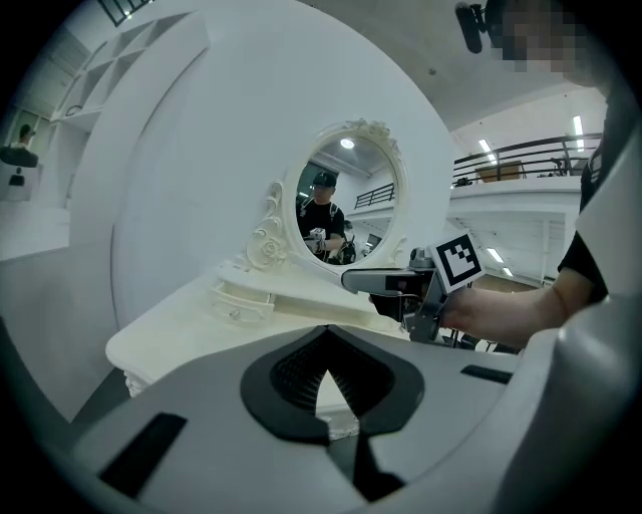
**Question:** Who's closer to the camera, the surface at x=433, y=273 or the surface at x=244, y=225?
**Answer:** The surface at x=433, y=273.

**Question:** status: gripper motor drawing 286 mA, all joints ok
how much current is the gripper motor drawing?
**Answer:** it's drawing 286 mA.

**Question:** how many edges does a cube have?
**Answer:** a cube has 12 edges.

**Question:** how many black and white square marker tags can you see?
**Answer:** there's one marker tag.

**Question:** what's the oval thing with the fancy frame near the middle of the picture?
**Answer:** a mirror

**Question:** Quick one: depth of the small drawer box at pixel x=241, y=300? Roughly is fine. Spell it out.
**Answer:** Thirty-four centimetres.

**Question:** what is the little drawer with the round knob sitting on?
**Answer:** it's on top of the white dressing table.

